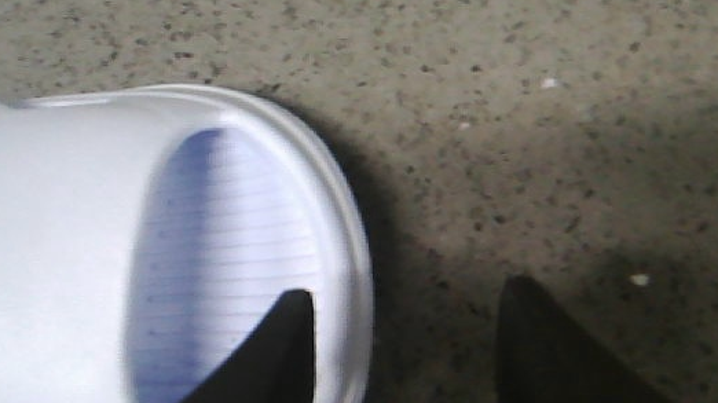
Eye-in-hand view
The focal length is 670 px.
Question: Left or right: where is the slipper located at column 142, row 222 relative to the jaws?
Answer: Left

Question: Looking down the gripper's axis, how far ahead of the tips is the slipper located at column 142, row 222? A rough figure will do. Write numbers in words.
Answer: Four centimetres

